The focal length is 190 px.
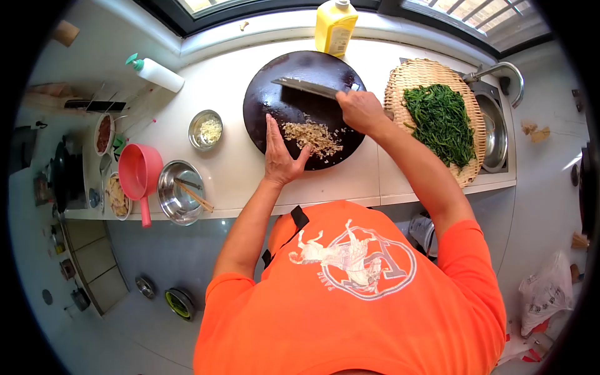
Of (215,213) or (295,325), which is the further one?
(215,213)

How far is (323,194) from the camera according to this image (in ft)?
1.919

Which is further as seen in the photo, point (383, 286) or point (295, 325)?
point (383, 286)

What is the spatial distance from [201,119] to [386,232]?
64.7cm

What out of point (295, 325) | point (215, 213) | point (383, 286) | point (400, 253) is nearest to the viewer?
point (295, 325)

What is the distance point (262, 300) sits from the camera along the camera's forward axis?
220 mm

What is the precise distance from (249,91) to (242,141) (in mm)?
168

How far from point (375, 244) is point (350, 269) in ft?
0.202

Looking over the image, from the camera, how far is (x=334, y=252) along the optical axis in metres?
0.294

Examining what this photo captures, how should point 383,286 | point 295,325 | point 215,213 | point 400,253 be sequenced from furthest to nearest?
point 215,213, point 400,253, point 383,286, point 295,325

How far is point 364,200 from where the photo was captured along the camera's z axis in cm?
57.9

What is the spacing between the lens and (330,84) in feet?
1.607

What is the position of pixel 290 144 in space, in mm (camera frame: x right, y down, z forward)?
(-33, -125, 513)

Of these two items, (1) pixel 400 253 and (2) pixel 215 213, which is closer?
(1) pixel 400 253

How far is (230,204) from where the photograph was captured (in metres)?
0.612

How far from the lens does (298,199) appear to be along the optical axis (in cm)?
59.0

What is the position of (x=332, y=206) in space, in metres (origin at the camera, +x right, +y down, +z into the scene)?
(0.068, 0.036, 0.434)

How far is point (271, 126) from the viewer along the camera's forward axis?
45.1 cm

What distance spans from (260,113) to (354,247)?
16.52 inches

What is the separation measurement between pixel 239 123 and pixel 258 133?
0.121 metres

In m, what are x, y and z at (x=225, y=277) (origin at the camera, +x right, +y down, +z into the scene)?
(-0.144, 0.162, 0.315)

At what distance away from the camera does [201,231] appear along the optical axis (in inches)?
58.19

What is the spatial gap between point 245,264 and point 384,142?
384 millimetres
